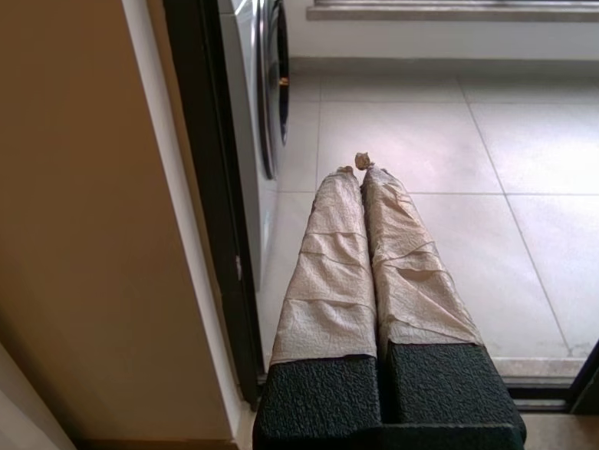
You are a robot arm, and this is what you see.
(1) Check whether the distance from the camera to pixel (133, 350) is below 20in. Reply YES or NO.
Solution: NO
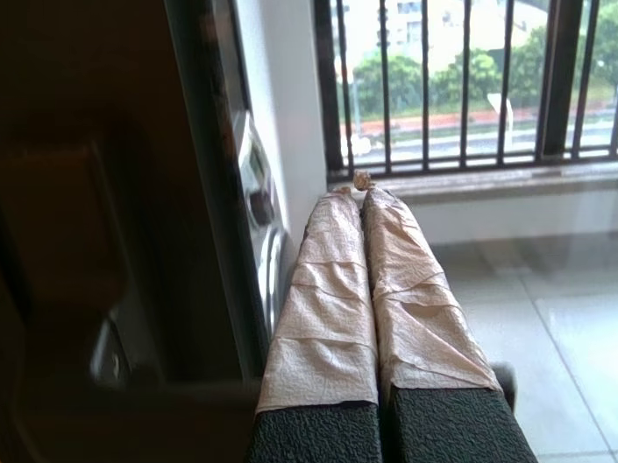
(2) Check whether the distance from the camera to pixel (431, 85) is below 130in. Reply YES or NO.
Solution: YES
